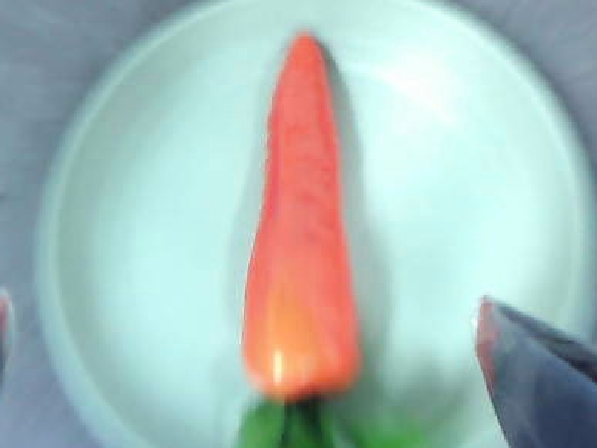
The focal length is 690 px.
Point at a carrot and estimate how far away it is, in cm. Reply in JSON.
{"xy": [301, 352], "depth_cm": 22.7}
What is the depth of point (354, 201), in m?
0.271
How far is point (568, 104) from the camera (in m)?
0.262
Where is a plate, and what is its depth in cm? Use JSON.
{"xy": [469, 192], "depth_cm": 25.9}
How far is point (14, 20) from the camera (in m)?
0.325
